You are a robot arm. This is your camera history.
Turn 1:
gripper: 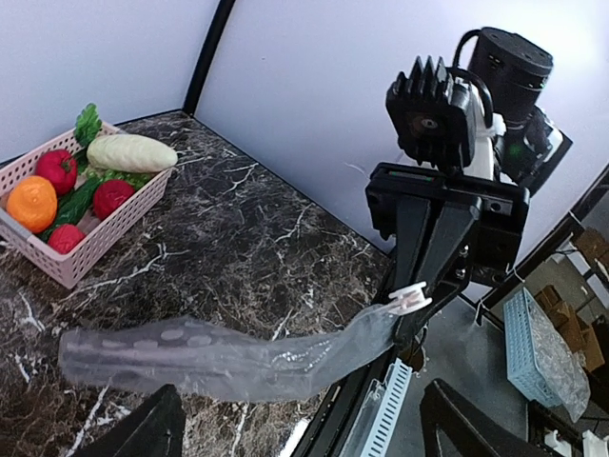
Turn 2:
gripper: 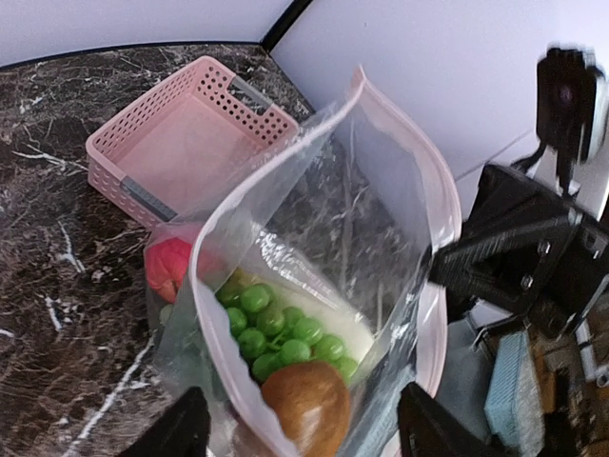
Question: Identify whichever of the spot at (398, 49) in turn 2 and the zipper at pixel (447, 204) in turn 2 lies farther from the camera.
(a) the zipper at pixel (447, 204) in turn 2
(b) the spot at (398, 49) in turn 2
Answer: (b) the spot at (398, 49) in turn 2

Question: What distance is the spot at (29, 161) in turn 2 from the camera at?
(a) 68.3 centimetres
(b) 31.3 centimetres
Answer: (b) 31.3 centimetres

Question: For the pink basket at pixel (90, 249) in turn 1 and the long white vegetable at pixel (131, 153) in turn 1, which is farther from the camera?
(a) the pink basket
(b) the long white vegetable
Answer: (b) the long white vegetable

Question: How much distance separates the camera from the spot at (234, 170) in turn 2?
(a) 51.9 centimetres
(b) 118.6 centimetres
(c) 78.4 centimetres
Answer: (a) 51.9 centimetres

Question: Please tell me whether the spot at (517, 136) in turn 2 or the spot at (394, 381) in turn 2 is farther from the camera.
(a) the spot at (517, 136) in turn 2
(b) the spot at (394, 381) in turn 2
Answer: (a) the spot at (517, 136) in turn 2

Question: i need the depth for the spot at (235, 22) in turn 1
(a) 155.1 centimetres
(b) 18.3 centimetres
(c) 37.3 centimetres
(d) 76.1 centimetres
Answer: (d) 76.1 centimetres

